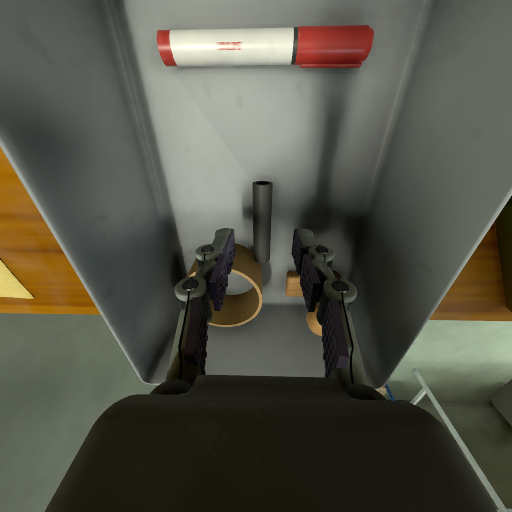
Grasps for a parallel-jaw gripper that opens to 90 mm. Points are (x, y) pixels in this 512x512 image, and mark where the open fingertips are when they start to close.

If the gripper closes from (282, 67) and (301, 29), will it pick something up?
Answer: No

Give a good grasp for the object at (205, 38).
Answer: [[261, 10], [279, 85]]

